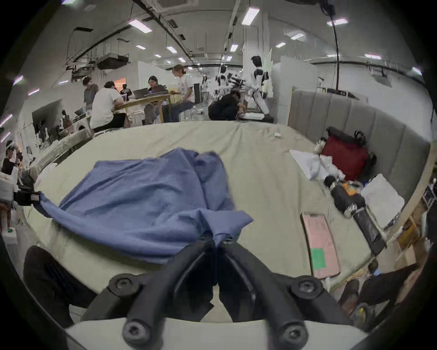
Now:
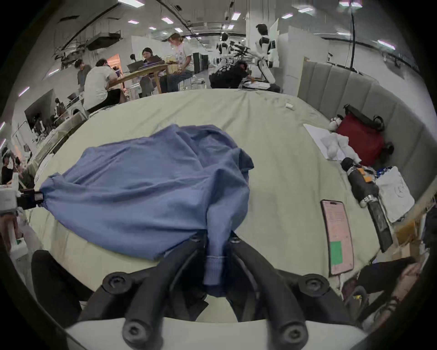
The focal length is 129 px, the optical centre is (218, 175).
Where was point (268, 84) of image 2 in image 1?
[262, 114]
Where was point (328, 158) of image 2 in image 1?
[310, 178]
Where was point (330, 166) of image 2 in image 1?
[312, 185]
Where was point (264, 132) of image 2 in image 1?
[252, 159]
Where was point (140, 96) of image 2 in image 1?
[143, 122]
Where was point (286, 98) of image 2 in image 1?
[276, 128]
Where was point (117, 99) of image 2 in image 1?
[122, 122]
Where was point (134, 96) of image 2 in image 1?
[137, 122]
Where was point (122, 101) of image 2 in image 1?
[126, 125]
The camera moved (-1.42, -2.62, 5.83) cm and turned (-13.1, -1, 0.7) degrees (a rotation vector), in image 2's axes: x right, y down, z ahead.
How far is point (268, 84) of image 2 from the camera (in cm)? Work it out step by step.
Same point in image 1: (262, 114)
Lens distortion: too large to triangulate
Depth ≈ 186.3 cm
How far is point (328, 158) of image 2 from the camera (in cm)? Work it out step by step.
Same point in image 1: (310, 178)
Lens distortion: too large to triangulate
Depth ≈ 31.9 cm
